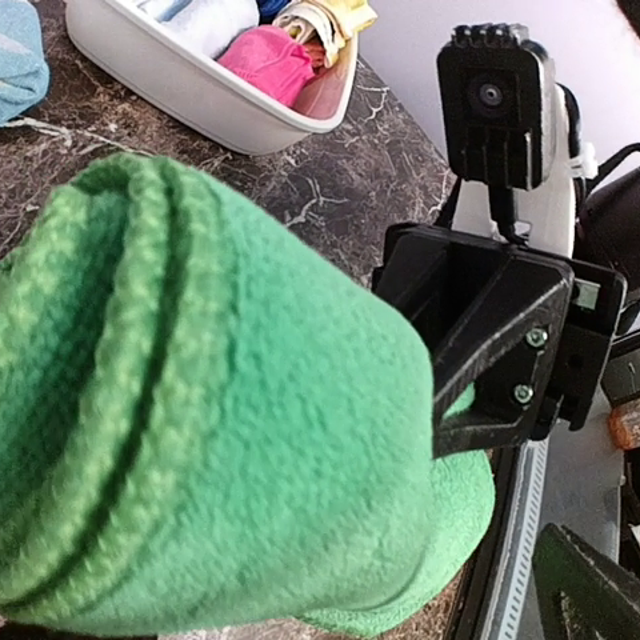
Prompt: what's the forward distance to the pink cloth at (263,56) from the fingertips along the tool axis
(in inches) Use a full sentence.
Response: In the pointing direction, the distance still to close between the jaws and the pink cloth at (263,56) is 13.4 inches.

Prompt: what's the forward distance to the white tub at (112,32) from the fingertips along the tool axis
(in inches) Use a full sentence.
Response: In the pointing direction, the distance still to close between the jaws and the white tub at (112,32) is 10.0 inches.

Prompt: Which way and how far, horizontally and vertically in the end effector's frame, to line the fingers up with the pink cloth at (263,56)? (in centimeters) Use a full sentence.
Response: The in-plane displacement from the gripper axis to the pink cloth at (263,56) amounts to 6.9 centimeters to the left and 15.4 centimeters up.

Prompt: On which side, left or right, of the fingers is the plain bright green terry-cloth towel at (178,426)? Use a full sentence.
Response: To grasp the plain bright green terry-cloth towel at (178,426), the jaws have to slide left.

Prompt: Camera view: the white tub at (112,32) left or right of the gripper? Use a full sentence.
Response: In the photo, the white tub at (112,32) is found to the left of the gripper.

